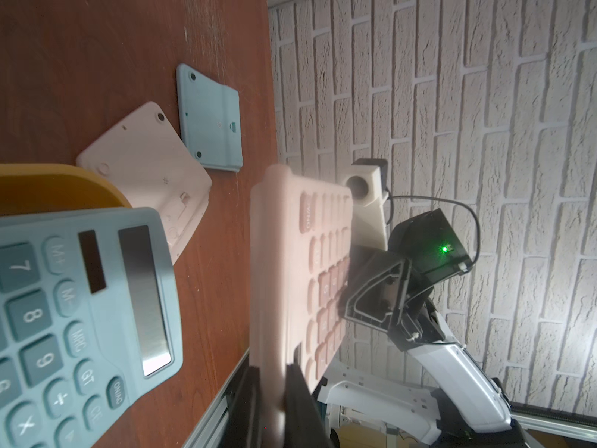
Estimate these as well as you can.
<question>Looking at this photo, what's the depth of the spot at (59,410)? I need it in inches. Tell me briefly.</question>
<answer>The spot at (59,410) sits 4.2 in from the camera.</answer>
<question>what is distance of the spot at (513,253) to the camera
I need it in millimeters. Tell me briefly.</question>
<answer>The spot at (513,253) appears at a camera distance of 630 mm.</answer>
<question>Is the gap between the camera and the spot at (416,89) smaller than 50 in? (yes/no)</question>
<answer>Yes.</answer>
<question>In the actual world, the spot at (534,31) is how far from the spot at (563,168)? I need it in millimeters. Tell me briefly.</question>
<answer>The spot at (534,31) and the spot at (563,168) are 261 mm apart.</answer>
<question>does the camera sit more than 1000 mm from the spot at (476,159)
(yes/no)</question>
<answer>No.</answer>
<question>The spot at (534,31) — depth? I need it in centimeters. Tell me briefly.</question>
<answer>The spot at (534,31) lies at roughly 55.1 cm from the camera.</answer>
